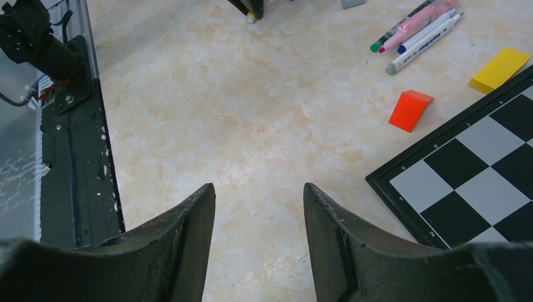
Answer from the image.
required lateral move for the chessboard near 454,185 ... Right.
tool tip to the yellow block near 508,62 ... 29.2cm.
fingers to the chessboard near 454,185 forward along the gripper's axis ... 4.5cm.
